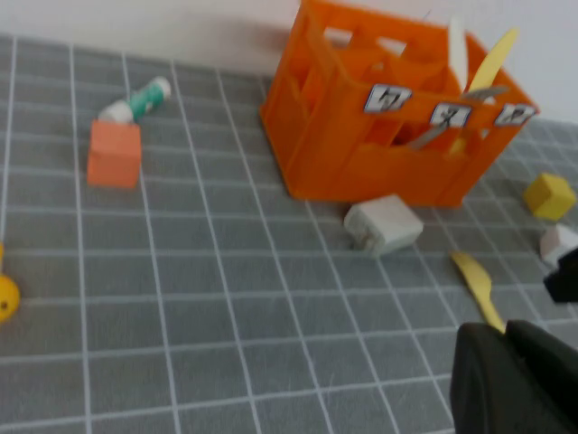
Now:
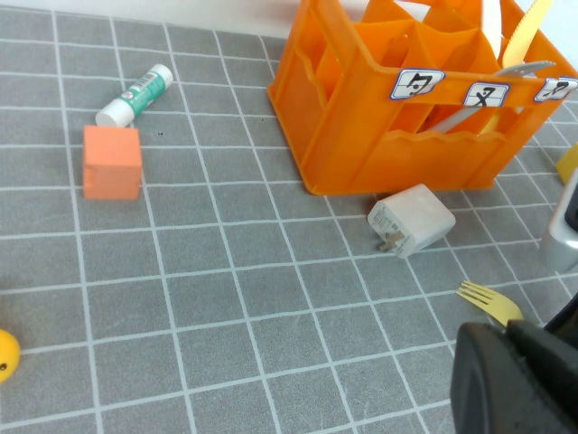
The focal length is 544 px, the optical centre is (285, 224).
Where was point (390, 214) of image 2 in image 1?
[363, 217]
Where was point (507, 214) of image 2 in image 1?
[473, 231]
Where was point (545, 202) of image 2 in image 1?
[510, 224]
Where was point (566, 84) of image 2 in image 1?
[523, 111]
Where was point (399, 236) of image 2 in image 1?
[371, 236]
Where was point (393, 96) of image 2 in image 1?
[366, 108]
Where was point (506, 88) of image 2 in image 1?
[468, 110]
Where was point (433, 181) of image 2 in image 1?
[405, 195]
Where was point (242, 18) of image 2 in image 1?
[240, 50]
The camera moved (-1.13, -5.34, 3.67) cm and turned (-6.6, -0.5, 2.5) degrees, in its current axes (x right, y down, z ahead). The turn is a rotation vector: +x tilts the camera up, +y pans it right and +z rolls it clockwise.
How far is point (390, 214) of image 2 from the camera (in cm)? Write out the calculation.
Same point in image 1: (363, 217)
Lens distortion: small
Corrected for the turn = (363, 217) rotated by (6.6, 0.5, -2.5) degrees = (367, 150)
Shift in y = 150 − 214 = -64 px
Pixels from centre = 150 − 224 = -74 px
Depth = (focal length × move down − pixels from centre × move ahead) ÷ shift = (544 × (-5.34) − (-74) × 3.67) ÷ (-64) = (-2904.96 − (-271.58)) ÷ (-64) = -2633.38 ÷ (-64) = 41.1 cm
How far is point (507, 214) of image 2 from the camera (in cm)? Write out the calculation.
Same point in image 1: (473, 231)
Lens distortion: small
Corrected for the turn = (473, 231) rotated by (6.6, 0.5, -2.5) degrees = (478, 160)
Shift in y = 160 − 214 = -54 px
Pixels from centre = 160 − 224 = -64 px
Depth = (focal length × move down − pixels from centre × move ahead) ÷ shift = (544 × (-5.34) − (-64) × 3.67) ÷ (-54) = (-2904.96 − (-234.88)) ÷ (-54) = -2670.08 ÷ (-54) = 49.4 cm
